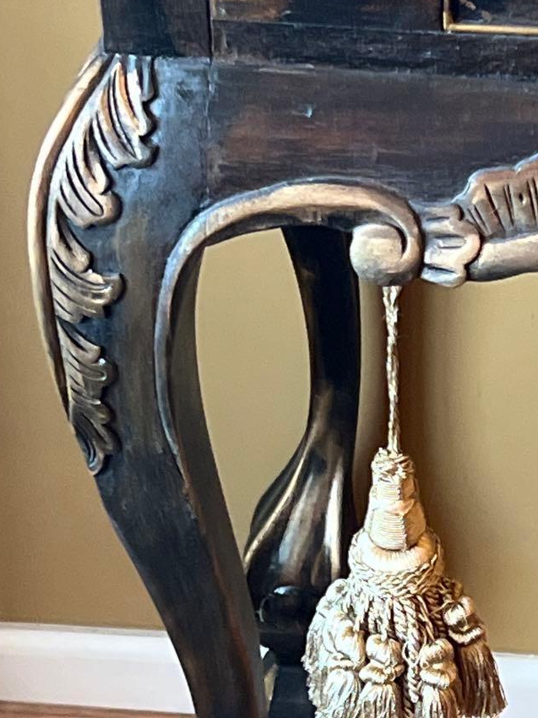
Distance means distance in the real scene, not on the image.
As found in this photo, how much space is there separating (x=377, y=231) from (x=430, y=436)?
519mm

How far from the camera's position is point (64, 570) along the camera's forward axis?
135 centimetres

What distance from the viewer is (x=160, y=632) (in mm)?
1359

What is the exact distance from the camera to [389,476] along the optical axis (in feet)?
3.32

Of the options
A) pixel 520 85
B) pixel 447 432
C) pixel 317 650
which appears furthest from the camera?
pixel 447 432

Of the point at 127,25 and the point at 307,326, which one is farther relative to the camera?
the point at 307,326

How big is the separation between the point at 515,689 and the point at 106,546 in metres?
0.32

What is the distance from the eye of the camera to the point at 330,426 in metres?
1.20

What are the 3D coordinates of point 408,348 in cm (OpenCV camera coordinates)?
(9, -1, 121)

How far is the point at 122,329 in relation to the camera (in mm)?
784

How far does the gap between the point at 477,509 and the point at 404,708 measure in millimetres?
271

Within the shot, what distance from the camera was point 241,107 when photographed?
733 mm

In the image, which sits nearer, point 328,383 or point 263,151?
point 263,151

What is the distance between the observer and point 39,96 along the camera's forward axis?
1178 mm

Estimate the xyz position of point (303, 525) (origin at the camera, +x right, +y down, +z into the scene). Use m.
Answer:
(0.02, 0.11, 1.22)

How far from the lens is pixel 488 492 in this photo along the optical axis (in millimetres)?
1257

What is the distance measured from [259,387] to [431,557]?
0.26 meters

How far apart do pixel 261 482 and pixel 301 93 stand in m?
0.60

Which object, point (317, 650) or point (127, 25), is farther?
point (317, 650)

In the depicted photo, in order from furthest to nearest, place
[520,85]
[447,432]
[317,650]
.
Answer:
[447,432]
[317,650]
[520,85]

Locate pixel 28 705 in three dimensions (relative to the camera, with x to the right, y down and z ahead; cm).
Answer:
(-19, 27, 140)

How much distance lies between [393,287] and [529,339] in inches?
14.1

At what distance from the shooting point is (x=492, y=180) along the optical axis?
0.72 m
